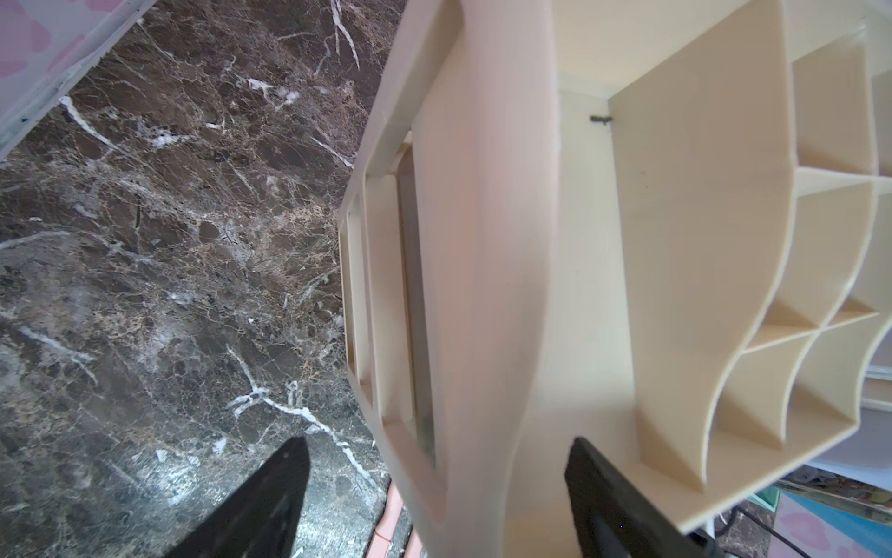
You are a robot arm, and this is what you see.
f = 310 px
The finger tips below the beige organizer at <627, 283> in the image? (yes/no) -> Yes
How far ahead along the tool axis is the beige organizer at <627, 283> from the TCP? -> 51 millimetres
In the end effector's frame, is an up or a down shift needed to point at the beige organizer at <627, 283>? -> Up
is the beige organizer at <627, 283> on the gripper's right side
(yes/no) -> Yes
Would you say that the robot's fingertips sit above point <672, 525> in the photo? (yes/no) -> Yes
